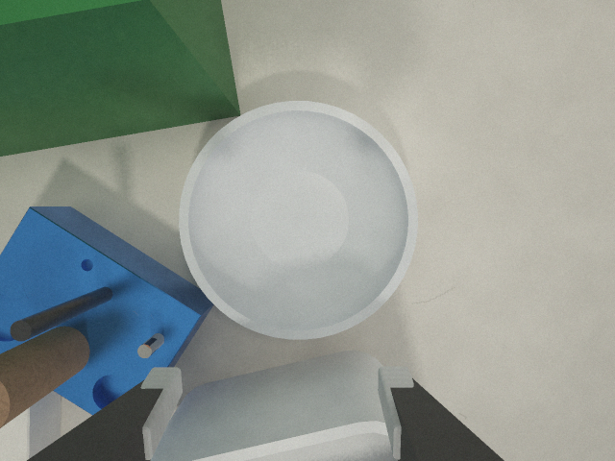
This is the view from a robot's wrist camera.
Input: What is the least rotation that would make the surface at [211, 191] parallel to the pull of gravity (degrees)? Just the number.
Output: 42
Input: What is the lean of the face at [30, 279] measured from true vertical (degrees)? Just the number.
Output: 90
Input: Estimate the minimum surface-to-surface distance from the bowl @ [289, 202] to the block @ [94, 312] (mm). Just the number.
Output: 6
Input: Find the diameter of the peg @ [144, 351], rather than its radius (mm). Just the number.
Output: 6
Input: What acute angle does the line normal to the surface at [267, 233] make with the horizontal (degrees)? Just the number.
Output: 90
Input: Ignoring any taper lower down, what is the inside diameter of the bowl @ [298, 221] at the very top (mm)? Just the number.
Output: 109
